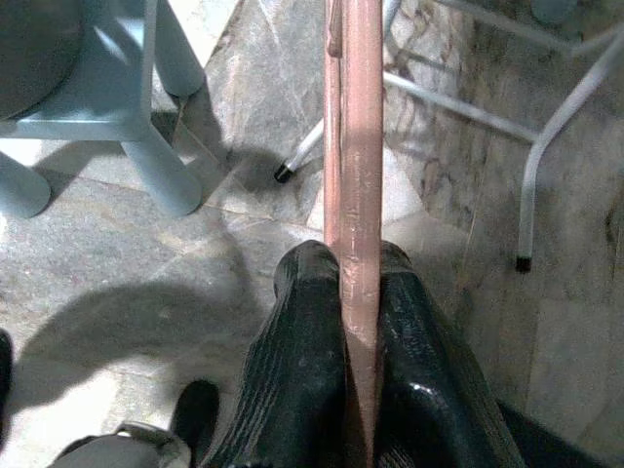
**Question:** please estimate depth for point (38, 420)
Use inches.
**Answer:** 23.8 inches

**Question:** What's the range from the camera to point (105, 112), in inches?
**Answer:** 17.0 inches

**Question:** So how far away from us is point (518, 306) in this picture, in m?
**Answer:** 0.771 meters

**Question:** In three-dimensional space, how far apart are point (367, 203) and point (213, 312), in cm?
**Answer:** 64.8 centimeters

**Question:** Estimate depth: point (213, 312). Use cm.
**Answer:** 67.1 centimeters

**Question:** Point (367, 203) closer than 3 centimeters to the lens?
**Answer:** Nope

